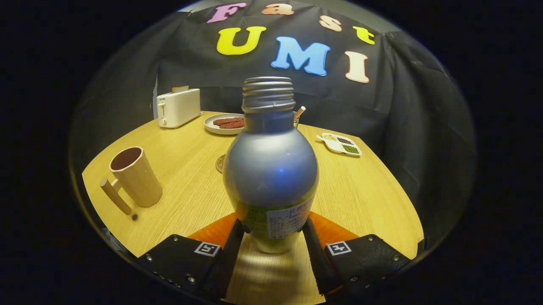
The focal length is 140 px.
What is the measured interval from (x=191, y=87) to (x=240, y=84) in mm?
402

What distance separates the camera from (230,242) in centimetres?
8.1

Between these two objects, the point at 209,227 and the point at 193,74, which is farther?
the point at 193,74

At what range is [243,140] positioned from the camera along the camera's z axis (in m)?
0.078

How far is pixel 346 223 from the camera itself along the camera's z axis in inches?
7.87

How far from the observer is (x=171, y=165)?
29.3 cm

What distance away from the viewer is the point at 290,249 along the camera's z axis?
159mm

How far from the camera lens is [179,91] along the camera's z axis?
481 mm

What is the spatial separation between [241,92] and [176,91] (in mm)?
427

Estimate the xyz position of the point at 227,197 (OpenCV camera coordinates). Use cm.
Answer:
(-8.7, 8.3, 23.6)

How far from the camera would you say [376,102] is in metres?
0.630

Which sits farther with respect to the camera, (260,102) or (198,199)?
(198,199)

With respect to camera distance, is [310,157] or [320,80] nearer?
[310,157]

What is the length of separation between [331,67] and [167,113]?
3.020 feet

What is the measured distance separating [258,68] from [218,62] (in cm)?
29.7

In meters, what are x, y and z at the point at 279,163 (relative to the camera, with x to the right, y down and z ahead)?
(0.002, 0.003, 0.071)

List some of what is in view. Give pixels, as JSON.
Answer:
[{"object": "cup", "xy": [135, 176]}, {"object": "coaster", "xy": [220, 162]}]

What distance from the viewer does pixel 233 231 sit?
100 mm
